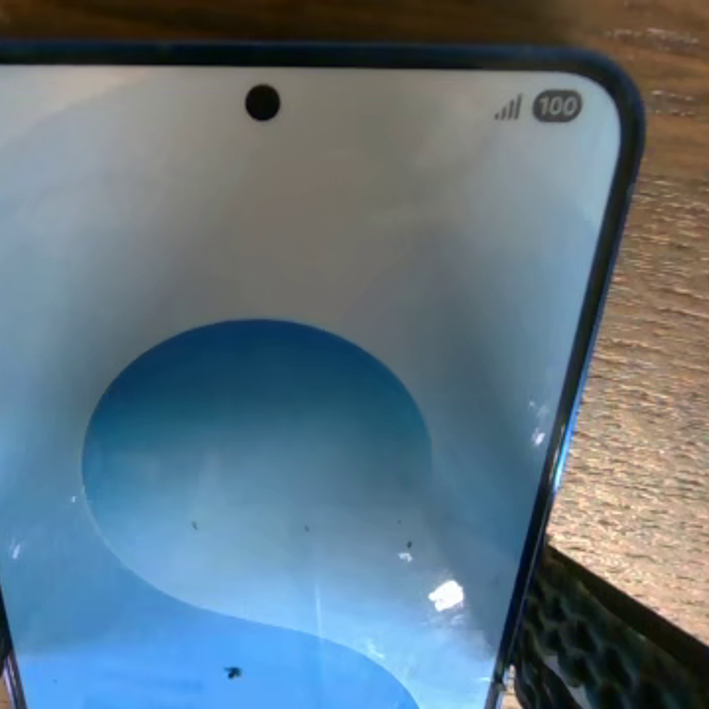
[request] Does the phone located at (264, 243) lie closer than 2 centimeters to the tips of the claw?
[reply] no
